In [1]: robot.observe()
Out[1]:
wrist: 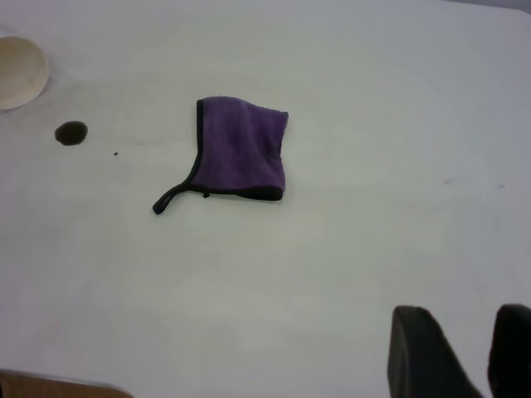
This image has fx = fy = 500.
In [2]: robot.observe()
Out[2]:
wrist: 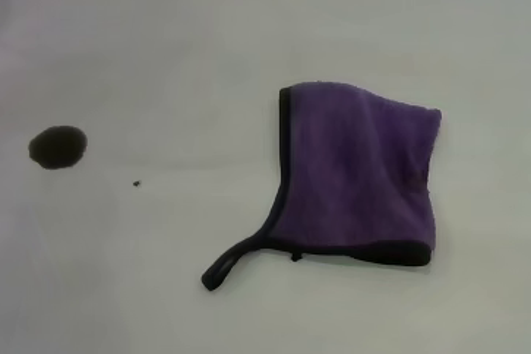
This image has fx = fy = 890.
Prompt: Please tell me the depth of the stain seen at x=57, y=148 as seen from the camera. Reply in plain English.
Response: It's about 0.585m away.

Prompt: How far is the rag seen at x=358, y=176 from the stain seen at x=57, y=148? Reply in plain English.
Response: Roughly 0.199m.

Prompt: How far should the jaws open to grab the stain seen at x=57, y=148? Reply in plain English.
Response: Best guess: 0.037m.

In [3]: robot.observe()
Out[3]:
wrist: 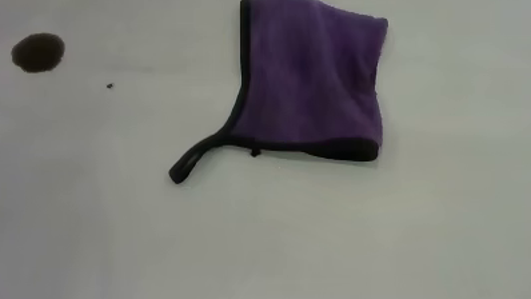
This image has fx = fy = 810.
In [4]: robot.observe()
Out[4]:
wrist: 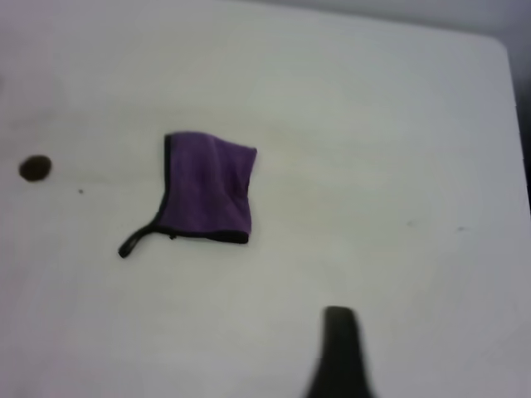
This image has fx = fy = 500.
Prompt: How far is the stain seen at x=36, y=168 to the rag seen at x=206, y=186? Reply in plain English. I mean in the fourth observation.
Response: roughly 0.194m

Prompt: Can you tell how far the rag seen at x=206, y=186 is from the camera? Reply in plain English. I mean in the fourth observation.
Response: The rag seen at x=206, y=186 sits about 0.573m away.

